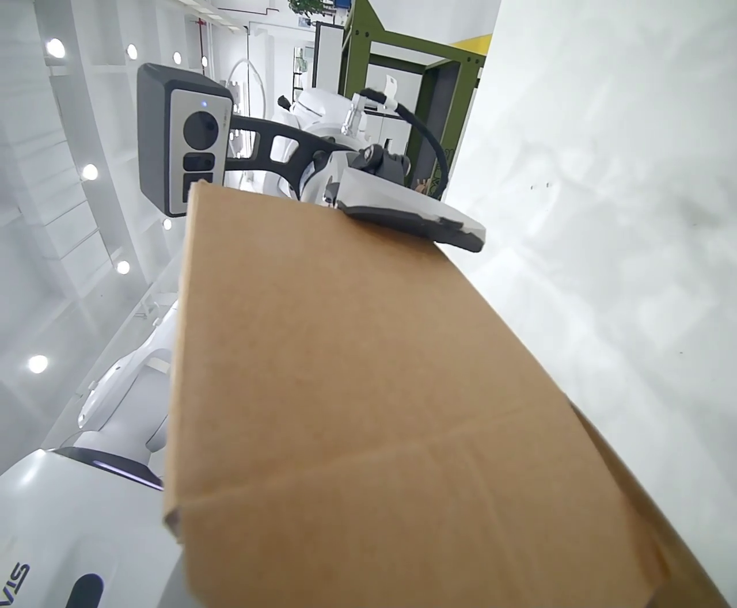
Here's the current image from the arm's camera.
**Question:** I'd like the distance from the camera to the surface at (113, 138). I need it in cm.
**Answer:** Around 341.6cm

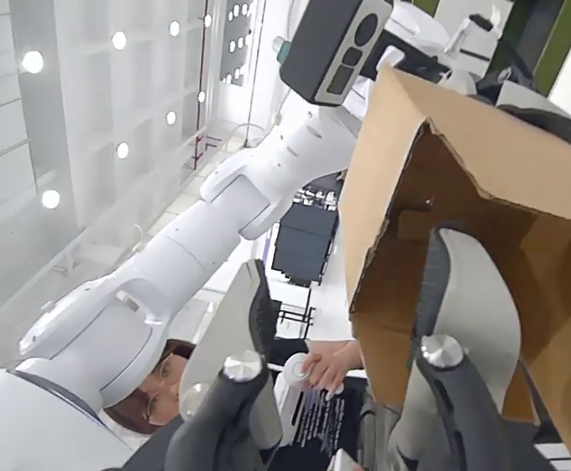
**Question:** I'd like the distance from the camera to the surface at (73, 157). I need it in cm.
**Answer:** Around 473.5cm

